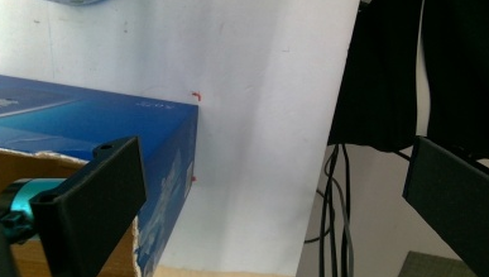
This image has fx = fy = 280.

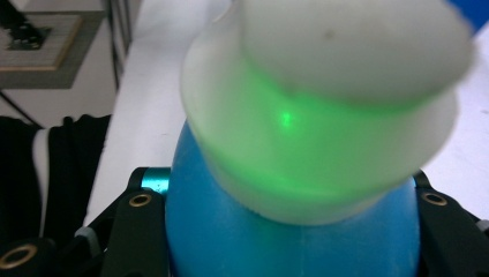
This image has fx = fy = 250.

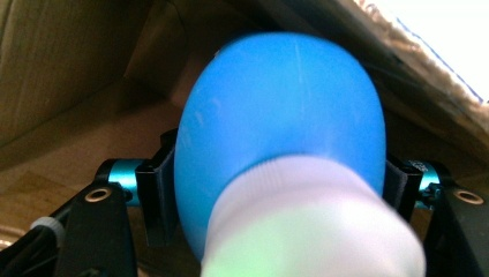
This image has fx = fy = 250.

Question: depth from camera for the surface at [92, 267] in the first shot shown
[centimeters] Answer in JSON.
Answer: {"answer_cm": 6.7}

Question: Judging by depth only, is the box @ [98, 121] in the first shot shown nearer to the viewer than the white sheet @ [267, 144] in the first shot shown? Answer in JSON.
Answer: {"answer": true}

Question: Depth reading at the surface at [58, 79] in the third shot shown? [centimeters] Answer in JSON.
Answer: {"answer_cm": 9.9}

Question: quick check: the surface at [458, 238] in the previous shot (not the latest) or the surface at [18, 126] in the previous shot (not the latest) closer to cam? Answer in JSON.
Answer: {"answer": "surface at [458, 238] in the previous shot (not the latest)"}

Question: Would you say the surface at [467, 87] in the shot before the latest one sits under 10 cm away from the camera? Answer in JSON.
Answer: {"answer": false}

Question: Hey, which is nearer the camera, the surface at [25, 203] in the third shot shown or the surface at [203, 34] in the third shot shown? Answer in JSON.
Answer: {"answer": "surface at [25, 203] in the third shot shown"}

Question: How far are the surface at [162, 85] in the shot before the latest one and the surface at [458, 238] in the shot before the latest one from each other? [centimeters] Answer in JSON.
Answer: {"answer_cm": 29.2}

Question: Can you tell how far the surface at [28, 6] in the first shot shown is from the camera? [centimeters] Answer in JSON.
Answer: {"answer_cm": 26.9}

